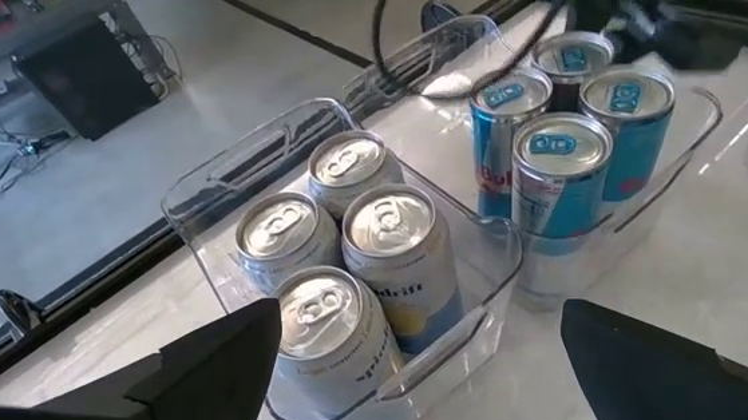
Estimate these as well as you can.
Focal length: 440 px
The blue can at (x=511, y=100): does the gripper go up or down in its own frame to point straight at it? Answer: You'd move up.
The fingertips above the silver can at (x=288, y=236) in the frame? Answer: No.
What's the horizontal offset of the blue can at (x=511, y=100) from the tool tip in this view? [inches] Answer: Around 2.7 in to the right.
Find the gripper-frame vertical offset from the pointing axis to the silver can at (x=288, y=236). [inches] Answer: The gripper should go 1.3 in down.
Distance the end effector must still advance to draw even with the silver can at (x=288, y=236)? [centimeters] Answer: 16.0 cm more.
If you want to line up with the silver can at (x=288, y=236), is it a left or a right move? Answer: Confirmed: left.
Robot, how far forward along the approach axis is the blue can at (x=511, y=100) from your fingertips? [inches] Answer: It's 7.6 in.
